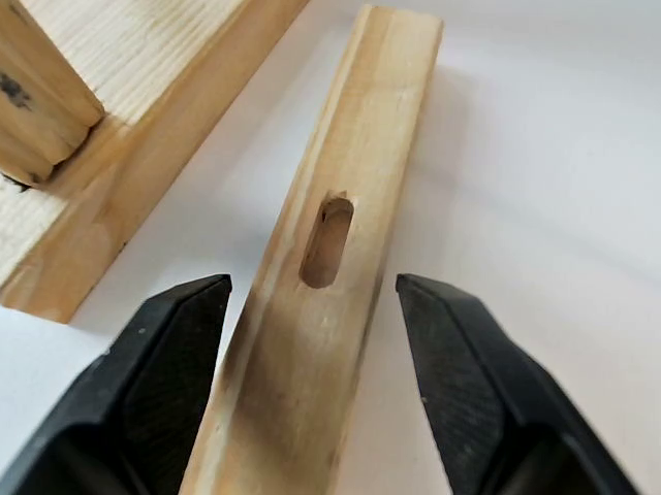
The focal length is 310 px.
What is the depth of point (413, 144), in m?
0.119
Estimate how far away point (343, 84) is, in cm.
12.9
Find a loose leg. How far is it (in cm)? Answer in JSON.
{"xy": [327, 242], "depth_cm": 11.1}
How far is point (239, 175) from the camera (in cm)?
14.7
